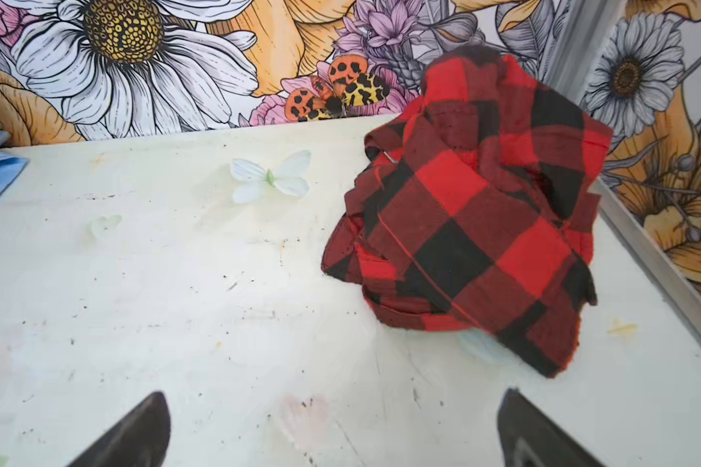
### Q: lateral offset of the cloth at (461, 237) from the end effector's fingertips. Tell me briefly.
About 3.4 in right.

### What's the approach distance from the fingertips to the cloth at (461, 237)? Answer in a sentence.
I'd say 4.8 in.

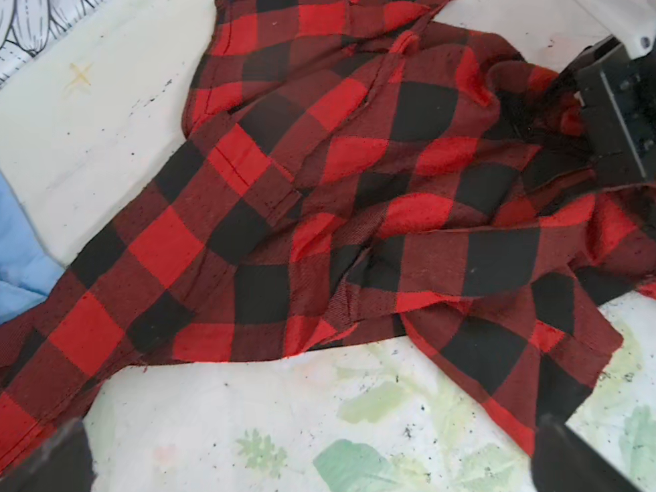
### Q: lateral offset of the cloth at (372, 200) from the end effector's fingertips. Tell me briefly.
About 1.8 in right.

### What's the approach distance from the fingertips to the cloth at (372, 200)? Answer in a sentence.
I'd say 9.4 in.

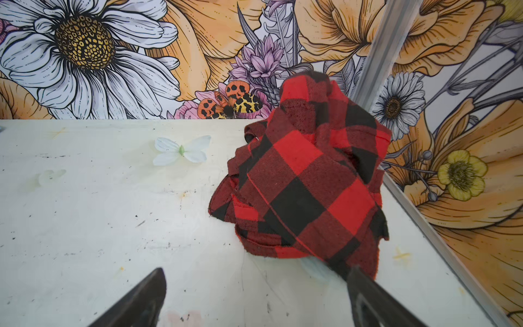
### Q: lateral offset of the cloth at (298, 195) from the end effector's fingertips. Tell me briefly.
About 1.6 in right.

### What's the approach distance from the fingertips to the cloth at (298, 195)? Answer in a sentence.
I'd say 3.0 in.

